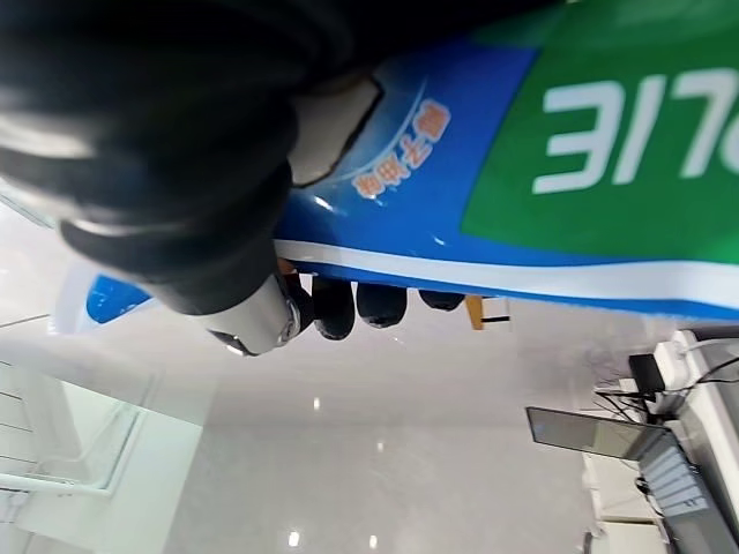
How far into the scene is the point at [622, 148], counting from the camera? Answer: 7.9 centimeters
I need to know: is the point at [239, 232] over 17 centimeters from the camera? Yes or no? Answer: no
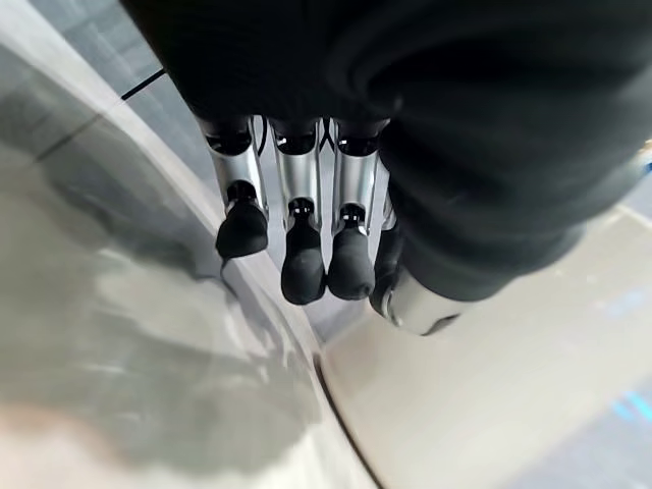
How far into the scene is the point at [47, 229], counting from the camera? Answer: 6.0 centimeters
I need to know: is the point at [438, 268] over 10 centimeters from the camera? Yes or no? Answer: no
